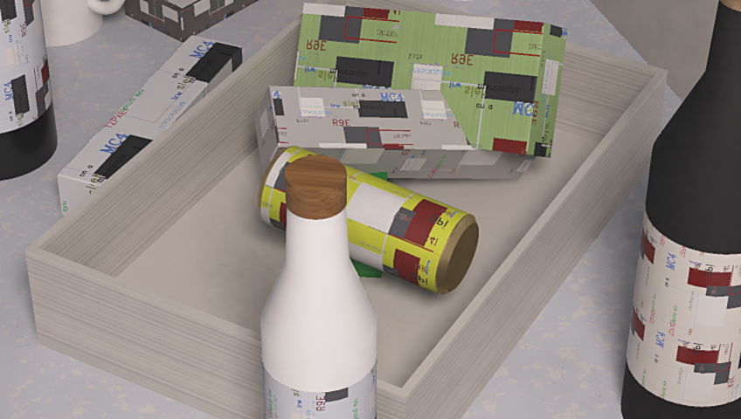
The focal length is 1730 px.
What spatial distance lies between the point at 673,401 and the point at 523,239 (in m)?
0.136

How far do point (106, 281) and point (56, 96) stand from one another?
331 millimetres

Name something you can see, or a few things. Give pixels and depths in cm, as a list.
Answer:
- box [448, 58]: 116.8 cm
- bottle [318, 307]: 85.6 cm

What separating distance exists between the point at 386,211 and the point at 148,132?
0.229 m

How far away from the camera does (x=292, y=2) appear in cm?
141.8

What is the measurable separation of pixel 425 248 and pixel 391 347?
0.075 m

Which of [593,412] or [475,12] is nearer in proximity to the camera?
[593,412]

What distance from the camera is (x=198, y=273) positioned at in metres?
1.131

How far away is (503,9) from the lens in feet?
4.627

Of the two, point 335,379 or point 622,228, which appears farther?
point 622,228

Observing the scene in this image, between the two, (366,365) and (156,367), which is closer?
(366,365)

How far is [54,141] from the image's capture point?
124.3cm

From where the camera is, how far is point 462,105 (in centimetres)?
116.1

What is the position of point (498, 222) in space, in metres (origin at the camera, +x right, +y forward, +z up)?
(0.087, 1.176, -0.009)

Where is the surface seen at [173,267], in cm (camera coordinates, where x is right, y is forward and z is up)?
(-13.0, 113.6, -3.8)

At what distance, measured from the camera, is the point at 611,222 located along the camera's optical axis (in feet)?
3.877

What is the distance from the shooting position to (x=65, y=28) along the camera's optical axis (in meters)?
1.355

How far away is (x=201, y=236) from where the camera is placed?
1162mm
